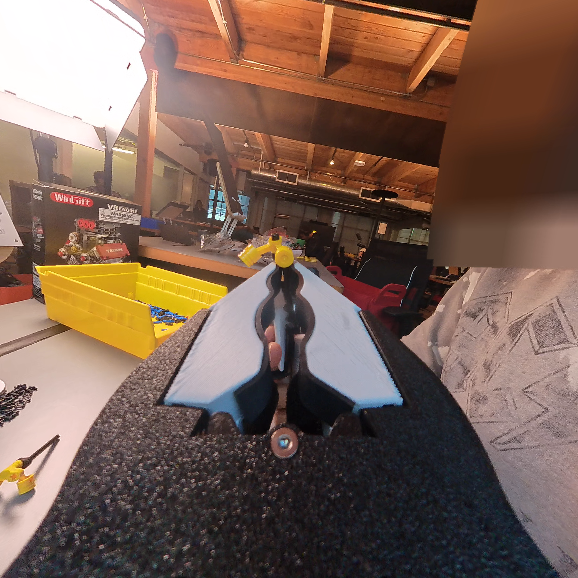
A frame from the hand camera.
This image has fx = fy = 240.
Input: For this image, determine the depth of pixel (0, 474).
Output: approx. 7.6 inches
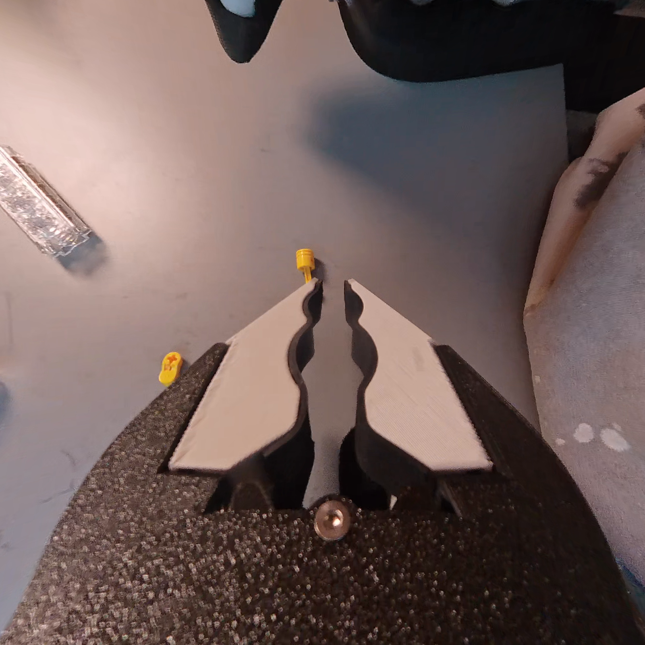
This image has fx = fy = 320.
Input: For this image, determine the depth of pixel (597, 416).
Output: approx. 5.3 inches
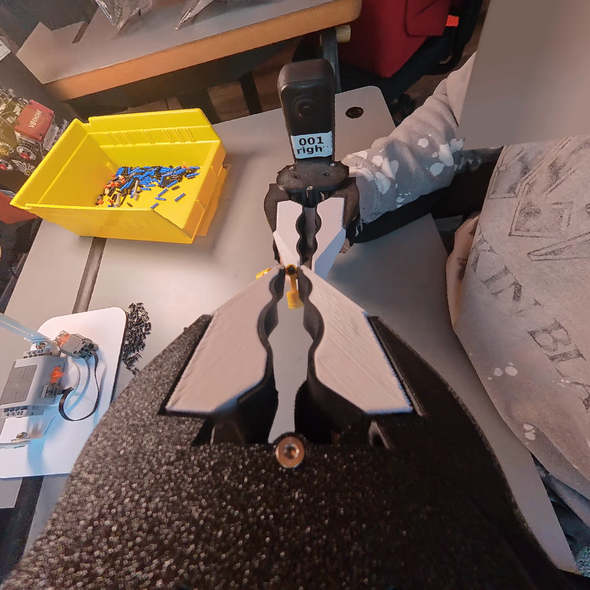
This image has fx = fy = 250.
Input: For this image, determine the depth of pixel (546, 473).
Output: approx. 9.8 inches
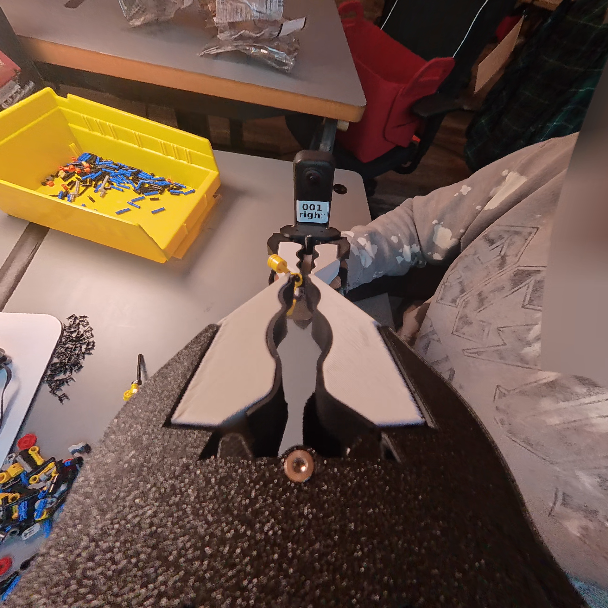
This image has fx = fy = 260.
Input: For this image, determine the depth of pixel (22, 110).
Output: approx. 15.7 inches
